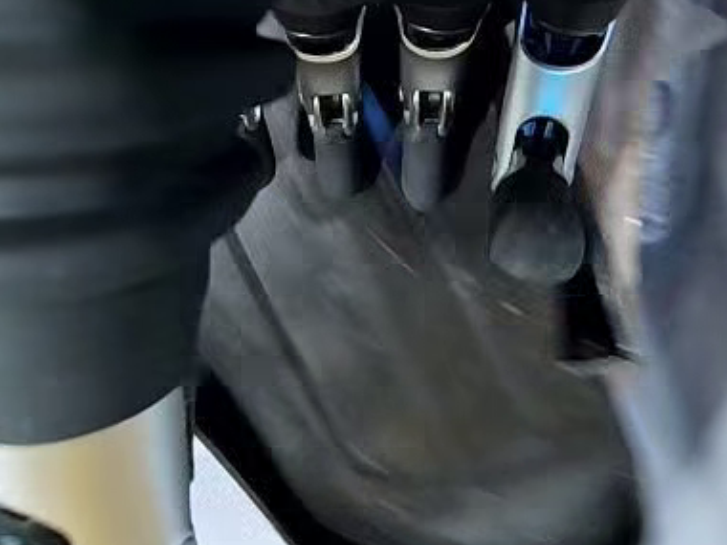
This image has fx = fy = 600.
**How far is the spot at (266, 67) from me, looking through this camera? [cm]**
Around 6.3 cm

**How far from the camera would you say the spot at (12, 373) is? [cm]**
Around 6.4 cm

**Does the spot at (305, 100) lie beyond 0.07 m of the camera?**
Yes

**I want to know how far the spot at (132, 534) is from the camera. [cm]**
Around 8.3 cm

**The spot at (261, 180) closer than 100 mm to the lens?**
Yes

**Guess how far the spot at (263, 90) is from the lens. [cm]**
Around 6.4 cm

